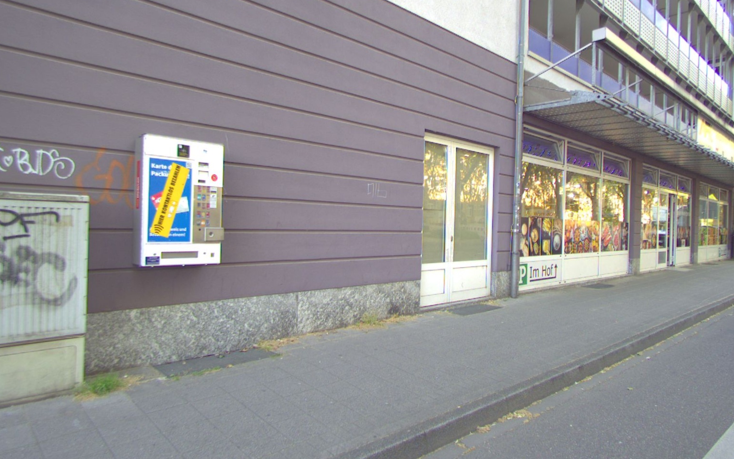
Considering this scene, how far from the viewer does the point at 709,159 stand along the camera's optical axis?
46.1 ft

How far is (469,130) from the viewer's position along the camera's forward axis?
7215 mm

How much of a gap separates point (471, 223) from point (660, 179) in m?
9.82

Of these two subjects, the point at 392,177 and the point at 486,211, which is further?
the point at 486,211

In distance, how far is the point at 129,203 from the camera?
13.0 ft

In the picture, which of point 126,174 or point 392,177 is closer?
point 126,174

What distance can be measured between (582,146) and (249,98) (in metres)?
8.68

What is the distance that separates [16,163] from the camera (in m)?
3.43

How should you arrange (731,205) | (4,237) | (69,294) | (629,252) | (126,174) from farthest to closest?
(731,205) → (629,252) → (126,174) → (69,294) → (4,237)

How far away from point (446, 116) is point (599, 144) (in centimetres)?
583

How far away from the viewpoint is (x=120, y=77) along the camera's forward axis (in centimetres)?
389

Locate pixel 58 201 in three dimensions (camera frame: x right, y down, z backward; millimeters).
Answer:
(-2153, -189, -3329)

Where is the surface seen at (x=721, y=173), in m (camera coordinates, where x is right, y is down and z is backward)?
(13.18, -2.00, -17.63)

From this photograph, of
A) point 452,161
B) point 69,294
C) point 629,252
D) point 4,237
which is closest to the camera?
point 4,237

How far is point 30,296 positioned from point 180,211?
46.8 inches

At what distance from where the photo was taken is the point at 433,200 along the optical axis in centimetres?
694

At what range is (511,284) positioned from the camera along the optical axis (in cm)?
815

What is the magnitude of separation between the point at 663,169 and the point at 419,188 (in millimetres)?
12001

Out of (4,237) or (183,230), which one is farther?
(183,230)

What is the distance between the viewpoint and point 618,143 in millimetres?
11464

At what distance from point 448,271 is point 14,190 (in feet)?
17.8

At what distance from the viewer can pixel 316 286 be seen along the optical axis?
5313 millimetres

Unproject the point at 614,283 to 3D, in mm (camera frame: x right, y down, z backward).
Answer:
(5470, 1147, -10519)
